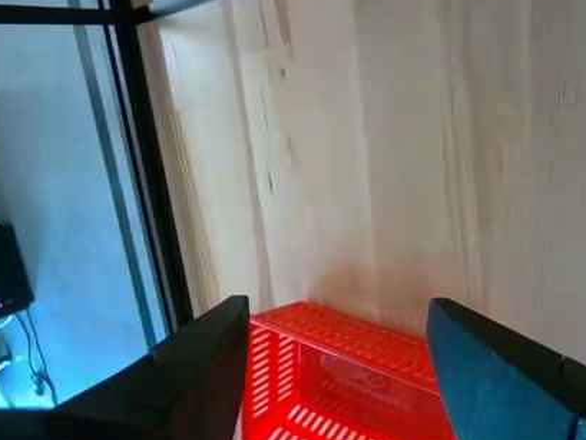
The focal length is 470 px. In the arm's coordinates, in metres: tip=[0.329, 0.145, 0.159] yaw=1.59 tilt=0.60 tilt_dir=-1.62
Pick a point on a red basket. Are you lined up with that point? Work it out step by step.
Red basket: pixel (346, 422)
Spot straight below the gripper: (510, 192)
Offset right in the image: about -0.094 m
Offset up in the image: about -0.185 m
Image right, in the arm's axes = (cos(yaw), sin(yaw)) = (cos(1.59), sin(1.59)) = (-0.019, 1.000)
Image up, in the arm's axes = (-sin(yaw), cos(yaw)) = (-1.000, -0.019)
Move = offset right * image right + offset up * image up = -0.094 * (-0.019, 1.000) + (-0.185) * (-1.000, -0.019) = (0.187, -0.090) m
New position = tip + move = (0.329, 0.145) + (0.187, -0.090) = (0.516, 0.055) m
Distance to move = sqrt(0.187^2 + (-0.090)^2) = 0.208 m
Lined up (within 0.02 m)? 0.208 >= 0.02, so no
